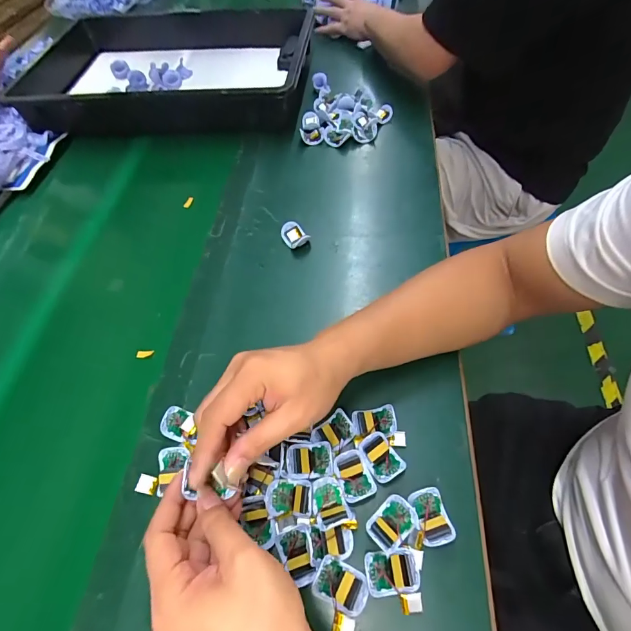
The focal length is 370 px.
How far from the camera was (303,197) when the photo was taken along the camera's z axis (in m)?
0.571

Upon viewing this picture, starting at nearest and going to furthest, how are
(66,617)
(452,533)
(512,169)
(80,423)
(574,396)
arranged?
1. (452,533)
2. (66,617)
3. (80,423)
4. (512,169)
5. (574,396)

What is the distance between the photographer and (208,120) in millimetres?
659

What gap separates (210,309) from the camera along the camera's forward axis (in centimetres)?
48.4

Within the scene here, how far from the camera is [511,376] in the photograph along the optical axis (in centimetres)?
141.1

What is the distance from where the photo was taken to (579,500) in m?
0.377

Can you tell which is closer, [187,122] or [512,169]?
[187,122]

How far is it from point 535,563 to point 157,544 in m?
0.418

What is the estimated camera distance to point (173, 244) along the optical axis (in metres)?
0.801

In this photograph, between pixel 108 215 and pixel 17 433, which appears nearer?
pixel 17 433

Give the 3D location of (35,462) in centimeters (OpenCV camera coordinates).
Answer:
(-44.6, 23.4, 59.4)

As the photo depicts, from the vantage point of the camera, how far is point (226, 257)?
50.9 centimetres

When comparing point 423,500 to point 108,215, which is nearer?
point 423,500

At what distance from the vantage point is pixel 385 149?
62.7 centimetres

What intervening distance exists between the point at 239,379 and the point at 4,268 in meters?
0.633

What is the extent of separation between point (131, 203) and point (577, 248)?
754mm

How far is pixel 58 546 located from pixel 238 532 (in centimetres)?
45.6

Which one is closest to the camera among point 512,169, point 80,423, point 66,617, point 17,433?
point 66,617

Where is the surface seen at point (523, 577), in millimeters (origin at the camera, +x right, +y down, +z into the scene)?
(234, 294, 418)

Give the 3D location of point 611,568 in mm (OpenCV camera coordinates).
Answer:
(260, 222, 328)

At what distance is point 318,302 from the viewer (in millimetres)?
487

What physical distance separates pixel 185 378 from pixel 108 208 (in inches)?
20.40

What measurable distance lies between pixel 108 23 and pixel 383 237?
85.0 cm
